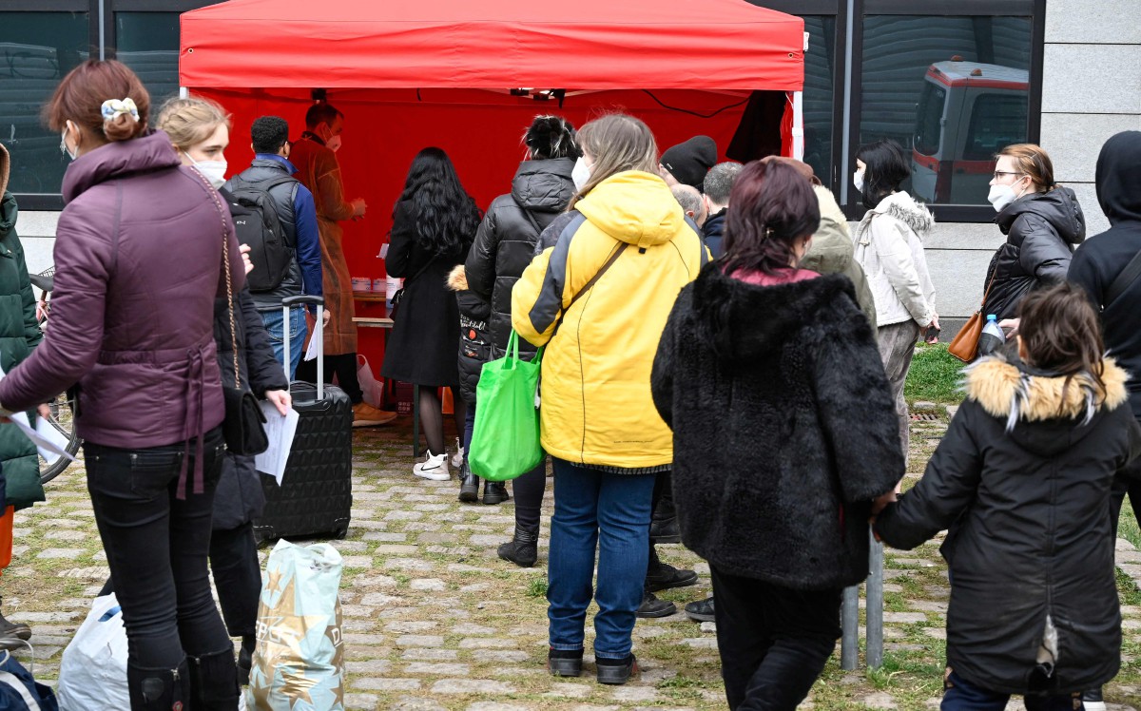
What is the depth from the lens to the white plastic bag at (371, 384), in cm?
914.1
